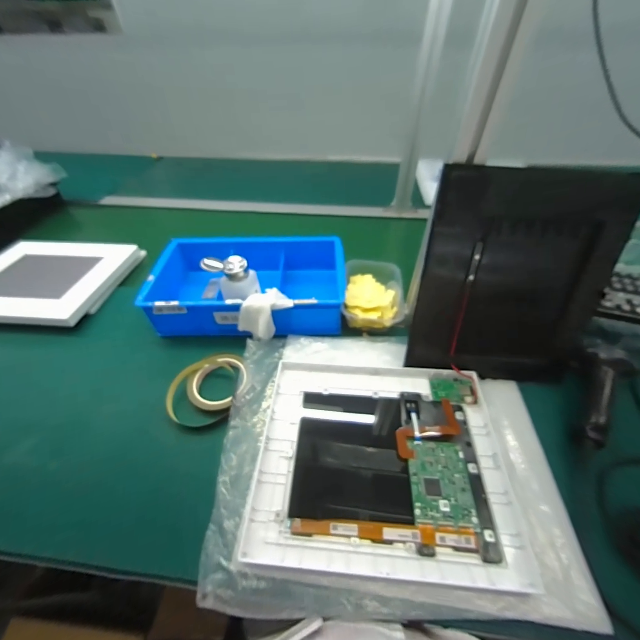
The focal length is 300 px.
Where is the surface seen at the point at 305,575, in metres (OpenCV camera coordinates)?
(-0.015, 0.263, 0.306)

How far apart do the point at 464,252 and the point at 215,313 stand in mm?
388

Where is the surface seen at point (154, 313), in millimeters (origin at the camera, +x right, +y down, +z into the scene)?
(-273, -11, 490)

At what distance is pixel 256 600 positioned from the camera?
0.303 m

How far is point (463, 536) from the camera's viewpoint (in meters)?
0.320

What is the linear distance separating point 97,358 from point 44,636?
1.969 ft

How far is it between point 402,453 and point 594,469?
0.231m

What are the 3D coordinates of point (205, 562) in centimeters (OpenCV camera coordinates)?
(-12.2, 25.9, 31.6)

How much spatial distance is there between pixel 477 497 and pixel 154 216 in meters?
1.249

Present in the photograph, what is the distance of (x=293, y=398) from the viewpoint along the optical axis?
440 millimetres

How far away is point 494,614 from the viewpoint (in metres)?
0.286

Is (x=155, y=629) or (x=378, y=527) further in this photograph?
(x=155, y=629)

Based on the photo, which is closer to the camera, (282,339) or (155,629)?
(282,339)

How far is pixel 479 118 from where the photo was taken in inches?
12.46

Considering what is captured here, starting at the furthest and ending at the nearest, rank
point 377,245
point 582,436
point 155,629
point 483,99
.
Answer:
point 377,245, point 155,629, point 582,436, point 483,99

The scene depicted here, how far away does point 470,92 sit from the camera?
305 millimetres

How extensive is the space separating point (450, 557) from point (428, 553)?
2.4 cm

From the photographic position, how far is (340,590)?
298 mm

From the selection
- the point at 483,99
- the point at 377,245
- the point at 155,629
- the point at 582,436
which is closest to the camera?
the point at 483,99

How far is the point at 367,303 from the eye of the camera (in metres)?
0.532

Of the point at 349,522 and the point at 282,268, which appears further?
the point at 282,268

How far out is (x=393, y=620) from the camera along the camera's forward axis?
0.949 ft

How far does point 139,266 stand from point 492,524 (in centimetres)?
79.2
